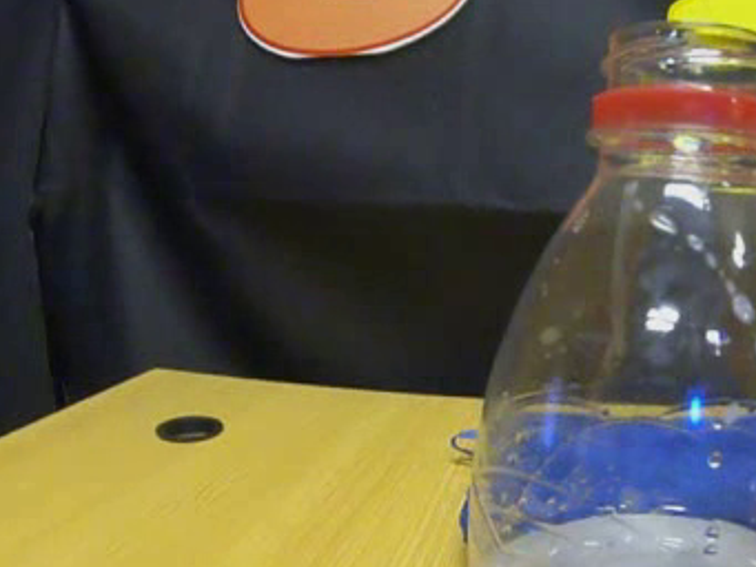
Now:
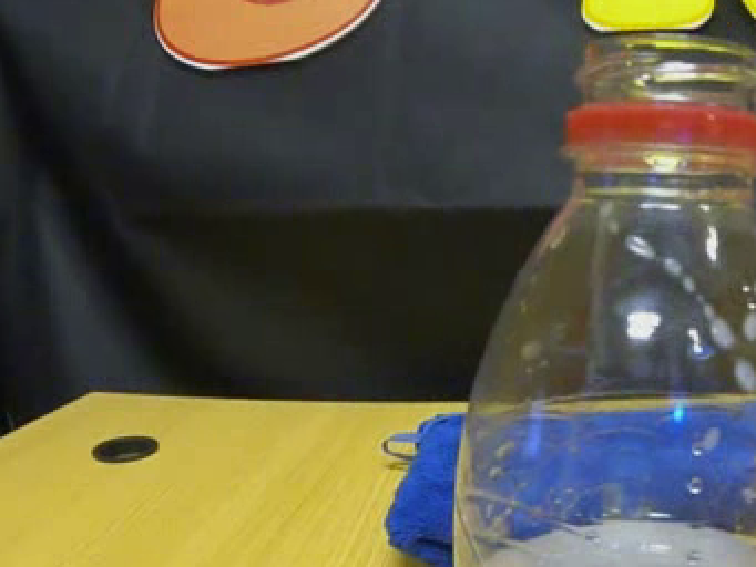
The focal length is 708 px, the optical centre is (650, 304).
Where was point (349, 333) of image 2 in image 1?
[419, 327]
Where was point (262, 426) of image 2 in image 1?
[328, 413]
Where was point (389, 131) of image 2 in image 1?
[472, 132]
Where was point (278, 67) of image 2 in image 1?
[363, 59]
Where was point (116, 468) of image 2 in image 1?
[179, 448]
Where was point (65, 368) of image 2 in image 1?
[128, 344]
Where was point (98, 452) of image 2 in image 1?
[160, 431]
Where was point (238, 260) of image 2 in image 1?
[312, 249]
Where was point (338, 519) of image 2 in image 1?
[406, 511]
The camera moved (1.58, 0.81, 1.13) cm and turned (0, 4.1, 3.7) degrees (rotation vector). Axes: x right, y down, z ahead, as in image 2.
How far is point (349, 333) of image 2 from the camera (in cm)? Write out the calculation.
In image 1: (419, 327)
Lens distortion: too large to triangulate
Depth ≈ 54.3 cm
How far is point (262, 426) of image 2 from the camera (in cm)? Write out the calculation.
In image 1: (328, 413)
Lens distortion: too large to triangulate
Depth ≈ 47.0 cm
